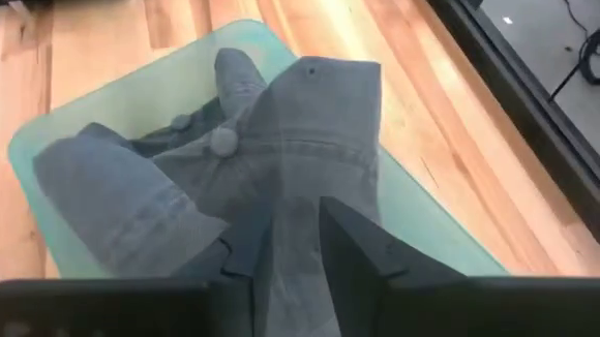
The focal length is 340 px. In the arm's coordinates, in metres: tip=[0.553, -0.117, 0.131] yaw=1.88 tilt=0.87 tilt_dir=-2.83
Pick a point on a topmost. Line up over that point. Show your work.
Topmost: pixel (300, 141)
Where the gripper would land: (283, 279)
Gap right in the picture: about 0.006 m
Gap up in the picture: about 0.048 m
Picture right, in the arm's axes = (cos(yaw), sin(yaw)) = (cos(1.88), sin(1.88)) = (-0.304, 0.953)
Picture up, in the arm's axes = (-sin(yaw), cos(yaw)) = (-0.953, -0.304)
Move = gap right * picture right + gap up * picture up = 0.006 * (-0.304, 0.953) + 0.048 * (-0.953, -0.304) = (-0.048, -0.009) m
New position = tip + move = (0.553, -0.117) + (-0.048, -0.009) = (0.505, -0.126) m
Length of the move = sqrt((-0.048)^2 + (-0.009)^2) = 0.049 m
Lined up already (within 0.02 m)? 0.049 >= 0.02, so no
